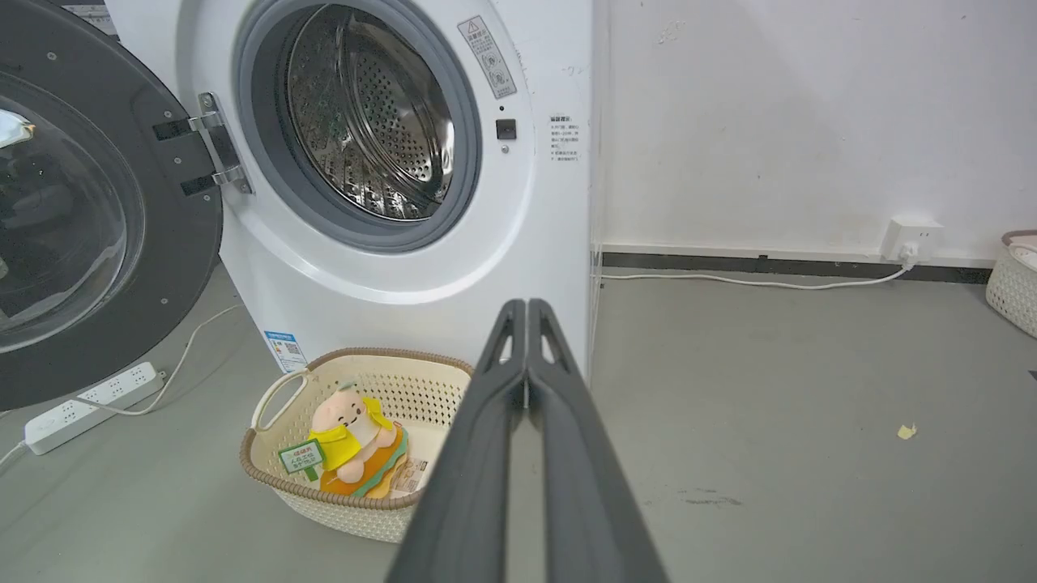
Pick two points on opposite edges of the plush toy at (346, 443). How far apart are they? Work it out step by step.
Physical size ≈ 13.4 cm
Edges: (311, 427), (395, 467)
Size in the image = √((395 − 311)² + (467 − 427)²) = 93 px
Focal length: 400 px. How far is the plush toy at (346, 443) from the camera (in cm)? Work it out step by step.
Distance = focal length × physical size / size in the image = 400 × 13.4 / 93 = 57.6 cm
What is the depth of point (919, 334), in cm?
76.8
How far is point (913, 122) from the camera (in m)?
0.757
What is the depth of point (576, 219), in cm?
46.3
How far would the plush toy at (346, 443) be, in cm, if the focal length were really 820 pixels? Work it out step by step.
Distance = focal length × physical size / size in the image = 820 × 13.4 / 93 = 118.2 cm
